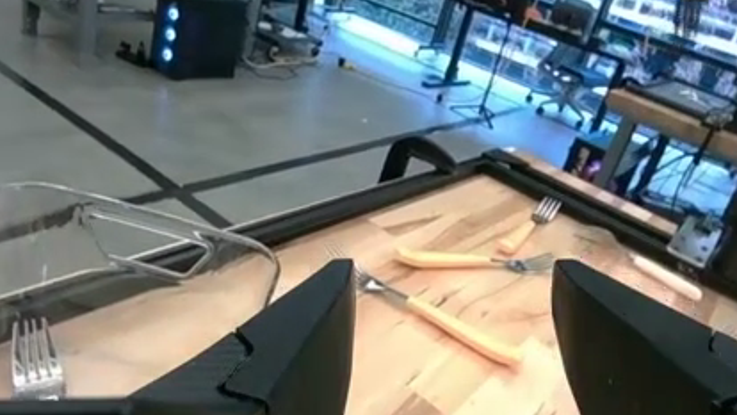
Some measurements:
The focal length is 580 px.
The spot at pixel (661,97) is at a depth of 205 centimeters.
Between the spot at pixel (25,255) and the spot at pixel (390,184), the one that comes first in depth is the spot at pixel (25,255).
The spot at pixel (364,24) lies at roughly 520 centimeters from the camera.
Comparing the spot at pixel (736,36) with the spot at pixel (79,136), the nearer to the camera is the spot at pixel (79,136).
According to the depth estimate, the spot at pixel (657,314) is 8 centimeters from the camera.
